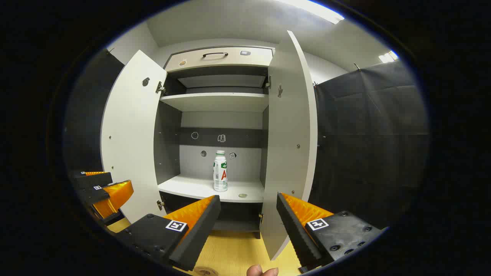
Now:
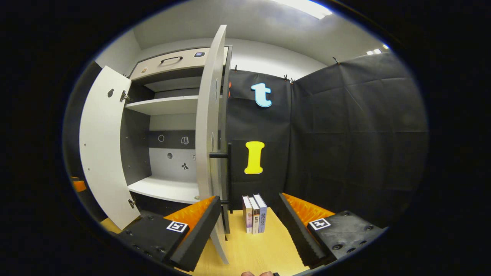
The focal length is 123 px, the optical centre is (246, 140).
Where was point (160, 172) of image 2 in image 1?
[191, 171]
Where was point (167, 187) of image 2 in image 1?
[203, 186]
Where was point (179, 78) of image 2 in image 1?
[221, 75]
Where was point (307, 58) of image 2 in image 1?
[325, 61]
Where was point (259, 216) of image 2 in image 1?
hidden
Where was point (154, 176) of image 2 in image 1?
[184, 174]
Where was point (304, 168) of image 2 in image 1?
[328, 168]
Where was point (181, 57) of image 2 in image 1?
[226, 53]
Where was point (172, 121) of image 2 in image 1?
[207, 118]
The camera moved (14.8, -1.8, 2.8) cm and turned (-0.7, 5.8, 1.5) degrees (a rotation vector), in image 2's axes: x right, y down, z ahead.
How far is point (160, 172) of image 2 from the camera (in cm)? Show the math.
In image 1: (191, 171)
Lens distortion: too large to triangulate
Depth ≈ 64.5 cm
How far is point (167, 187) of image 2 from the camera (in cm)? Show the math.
In image 1: (203, 186)
Lens distortion: too large to triangulate
Depth ≈ 50.7 cm
